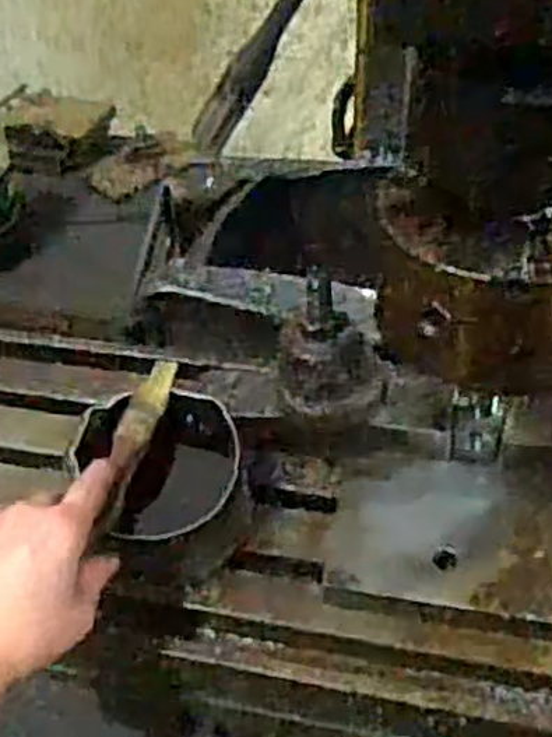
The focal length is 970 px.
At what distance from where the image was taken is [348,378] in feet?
1.922

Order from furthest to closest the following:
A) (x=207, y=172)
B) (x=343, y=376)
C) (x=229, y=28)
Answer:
(x=229, y=28), (x=207, y=172), (x=343, y=376)

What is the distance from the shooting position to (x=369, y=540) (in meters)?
0.555

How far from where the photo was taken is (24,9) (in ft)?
6.139

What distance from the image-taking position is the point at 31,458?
26.59 inches

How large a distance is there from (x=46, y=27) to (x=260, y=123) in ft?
1.513

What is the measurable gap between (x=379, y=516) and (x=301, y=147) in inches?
56.08

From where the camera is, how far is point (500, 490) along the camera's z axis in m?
0.579

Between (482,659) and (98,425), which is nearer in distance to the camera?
(482,659)

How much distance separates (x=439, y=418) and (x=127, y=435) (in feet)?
0.614

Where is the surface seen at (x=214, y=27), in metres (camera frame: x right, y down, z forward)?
(-0.112, -0.615, 1.766)

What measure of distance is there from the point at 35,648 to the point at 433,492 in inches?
9.98

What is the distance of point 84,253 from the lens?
1.620m

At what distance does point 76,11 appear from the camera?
183.7cm

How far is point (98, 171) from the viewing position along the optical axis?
1.616 m

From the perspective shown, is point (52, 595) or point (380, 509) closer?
point (52, 595)

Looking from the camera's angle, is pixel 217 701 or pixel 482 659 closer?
pixel 482 659

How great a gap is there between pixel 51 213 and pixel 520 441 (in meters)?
1.150

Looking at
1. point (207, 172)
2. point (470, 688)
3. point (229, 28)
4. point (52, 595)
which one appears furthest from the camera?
point (229, 28)

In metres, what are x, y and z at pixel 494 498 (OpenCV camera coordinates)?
(0.127, 0.076, 0.575)

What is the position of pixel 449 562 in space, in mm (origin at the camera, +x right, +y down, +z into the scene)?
(96, 108, 545)

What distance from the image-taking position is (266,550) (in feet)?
1.884

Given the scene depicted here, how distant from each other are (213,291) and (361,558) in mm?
274
